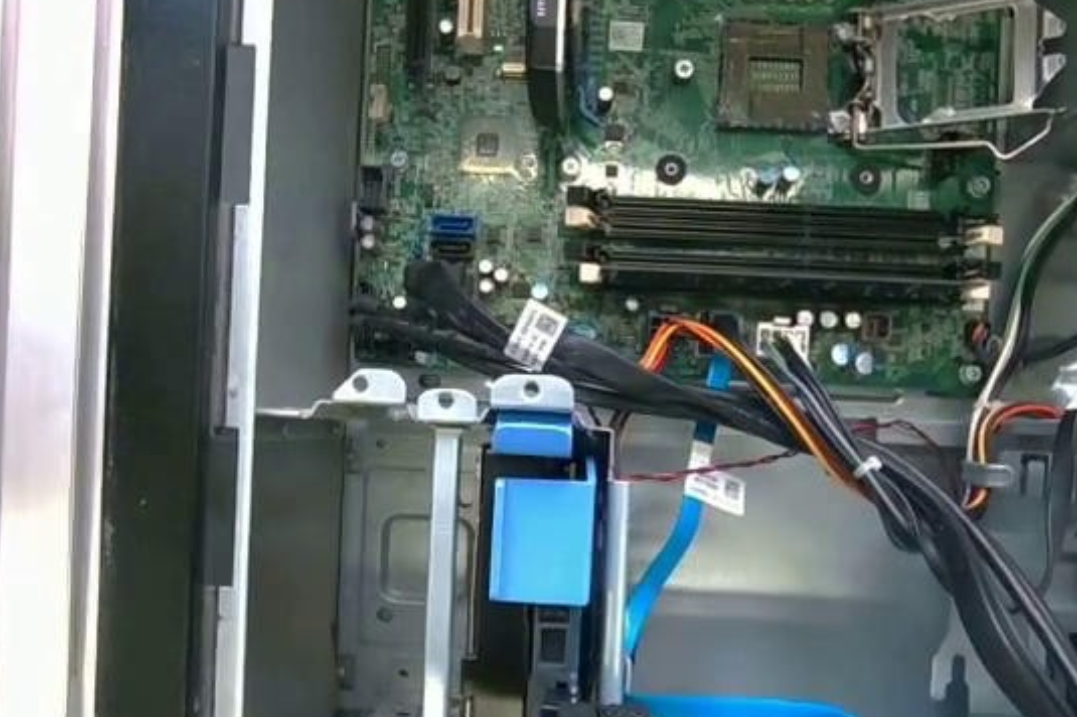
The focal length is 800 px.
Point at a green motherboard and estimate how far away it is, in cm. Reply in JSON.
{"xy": [707, 75], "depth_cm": 30.7}
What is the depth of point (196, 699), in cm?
15.6
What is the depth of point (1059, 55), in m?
0.276
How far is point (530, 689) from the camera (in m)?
0.173
